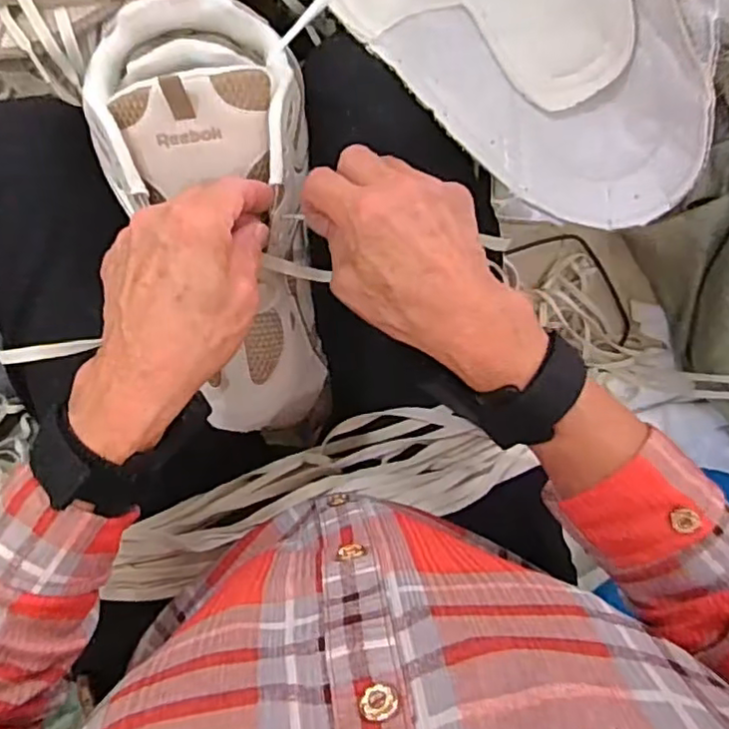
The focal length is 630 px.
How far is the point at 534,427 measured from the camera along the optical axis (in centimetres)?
30.6

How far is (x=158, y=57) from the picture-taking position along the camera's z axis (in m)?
0.347

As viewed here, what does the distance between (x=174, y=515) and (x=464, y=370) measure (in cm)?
21.5

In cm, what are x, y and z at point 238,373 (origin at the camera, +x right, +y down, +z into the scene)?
(-7.7, 0.6, 37.9)

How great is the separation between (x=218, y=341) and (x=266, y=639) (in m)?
0.126

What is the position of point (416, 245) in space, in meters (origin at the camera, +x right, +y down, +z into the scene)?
(0.023, -0.055, 0.301)

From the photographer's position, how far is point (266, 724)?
7.41 inches

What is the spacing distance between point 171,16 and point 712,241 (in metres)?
0.615

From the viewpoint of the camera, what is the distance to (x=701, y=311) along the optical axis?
72.7 centimetres

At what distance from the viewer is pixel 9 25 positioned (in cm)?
40.5

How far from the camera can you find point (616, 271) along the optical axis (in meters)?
0.821

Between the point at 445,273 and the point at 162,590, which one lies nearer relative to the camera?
the point at 445,273

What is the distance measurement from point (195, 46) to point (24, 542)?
27.0 cm

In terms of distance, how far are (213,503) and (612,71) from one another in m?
0.340

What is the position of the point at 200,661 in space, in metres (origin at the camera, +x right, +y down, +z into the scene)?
(-0.058, 0.104, 0.213)

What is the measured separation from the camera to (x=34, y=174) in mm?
369

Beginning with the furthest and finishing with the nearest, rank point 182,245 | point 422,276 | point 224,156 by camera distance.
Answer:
point 224,156, point 422,276, point 182,245

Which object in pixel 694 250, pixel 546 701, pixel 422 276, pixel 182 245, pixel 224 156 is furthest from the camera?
pixel 694 250

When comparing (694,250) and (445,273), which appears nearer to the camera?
(445,273)

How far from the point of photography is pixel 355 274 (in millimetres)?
313

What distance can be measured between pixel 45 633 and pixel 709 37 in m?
0.435

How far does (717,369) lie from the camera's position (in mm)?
728

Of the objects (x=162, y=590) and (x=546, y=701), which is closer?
(x=546, y=701)
